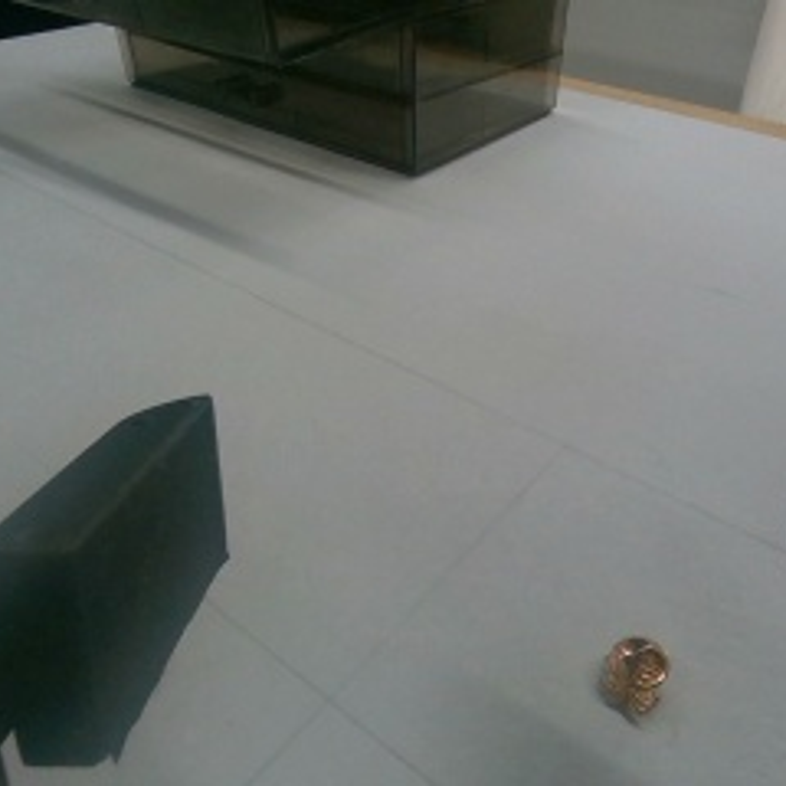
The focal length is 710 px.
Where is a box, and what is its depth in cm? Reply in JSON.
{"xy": [374, 63], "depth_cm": 31.7}
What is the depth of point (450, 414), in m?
0.209
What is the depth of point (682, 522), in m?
0.178
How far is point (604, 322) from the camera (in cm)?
24.8
